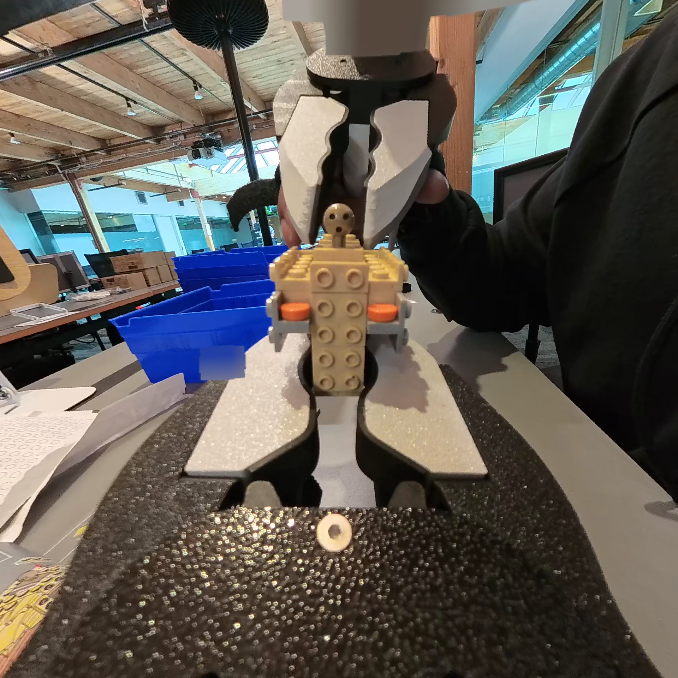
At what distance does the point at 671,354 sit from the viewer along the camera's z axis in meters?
0.18

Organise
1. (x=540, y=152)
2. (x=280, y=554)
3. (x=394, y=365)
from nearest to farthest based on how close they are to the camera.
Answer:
(x=280, y=554), (x=394, y=365), (x=540, y=152)

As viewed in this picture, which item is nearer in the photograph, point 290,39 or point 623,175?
point 623,175

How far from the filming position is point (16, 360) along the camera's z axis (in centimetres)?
136.7

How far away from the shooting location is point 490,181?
400.8 centimetres

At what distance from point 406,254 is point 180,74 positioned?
5960mm

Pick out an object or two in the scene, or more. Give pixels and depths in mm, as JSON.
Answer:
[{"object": "grey table", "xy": [513, 403], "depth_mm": 266}, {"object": "tan lego model", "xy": [339, 293], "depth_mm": 78}]

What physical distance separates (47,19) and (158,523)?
5.28 metres

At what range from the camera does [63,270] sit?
2334 mm

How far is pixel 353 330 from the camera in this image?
80mm

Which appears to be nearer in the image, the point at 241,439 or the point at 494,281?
the point at 241,439

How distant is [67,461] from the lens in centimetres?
25.7

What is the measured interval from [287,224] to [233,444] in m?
0.14

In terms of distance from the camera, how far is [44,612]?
0.402 ft

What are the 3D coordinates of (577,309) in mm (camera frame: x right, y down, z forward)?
(211, -26, 252)

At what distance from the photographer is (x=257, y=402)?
7.9 centimetres

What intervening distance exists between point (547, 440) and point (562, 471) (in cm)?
3.1

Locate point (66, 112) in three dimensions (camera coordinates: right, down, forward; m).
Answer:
(-4.029, -3.354, 4.212)
